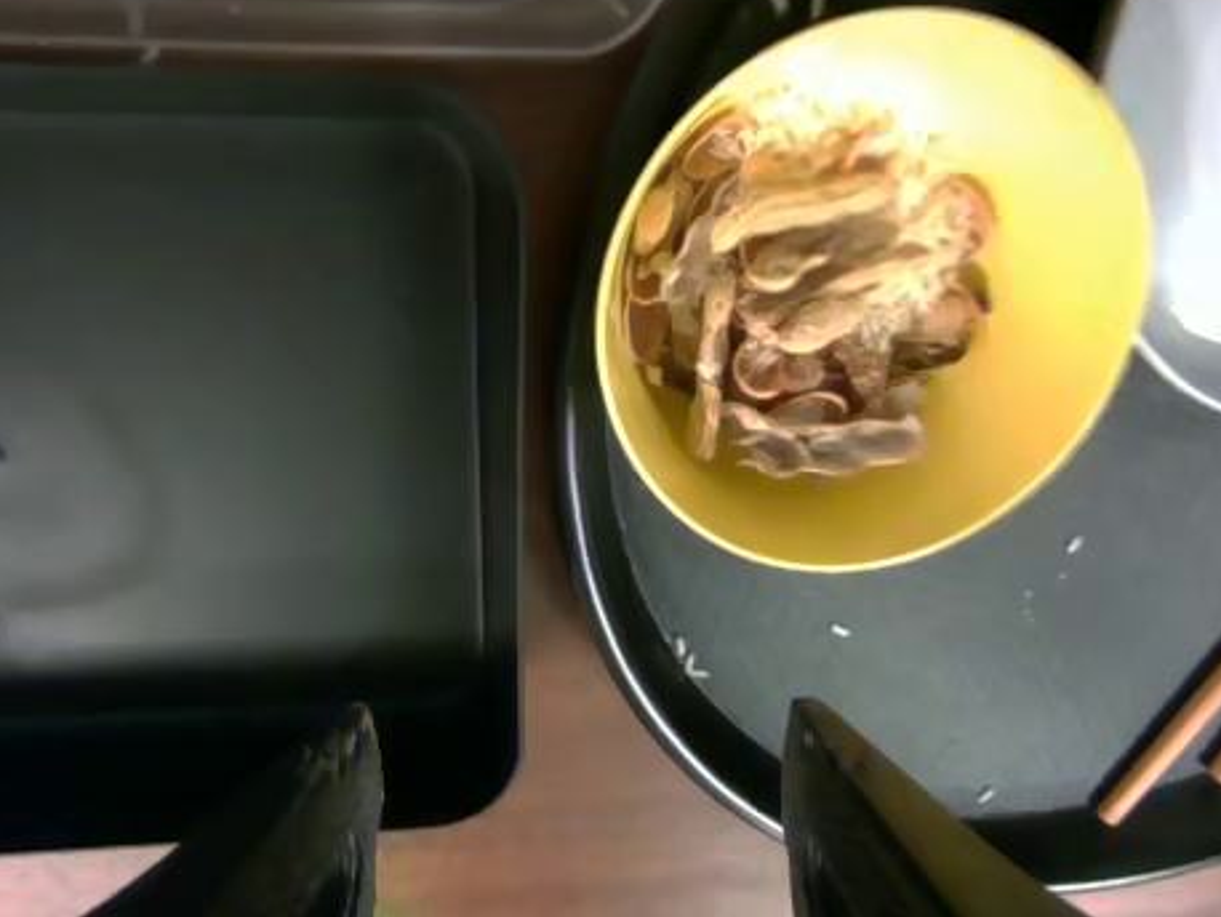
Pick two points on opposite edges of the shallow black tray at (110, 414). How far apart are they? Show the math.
Physical size ≈ 19.2 cm
Edge pixels: (127, 73), (127, 841)
Size in the image = 841 - 73 = 768 px
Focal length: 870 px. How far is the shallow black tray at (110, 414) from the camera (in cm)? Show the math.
Depth = focal length × physical size / size in the image = 870 × 19.2 / 768 = 21.8 cm
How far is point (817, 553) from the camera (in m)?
0.203
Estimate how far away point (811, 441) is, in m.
0.204
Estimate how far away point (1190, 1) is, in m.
0.201
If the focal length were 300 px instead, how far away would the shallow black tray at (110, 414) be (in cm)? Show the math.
Depth = focal length × physical size / size in the image = 300 × 19.2 / 768 = 7.5 cm
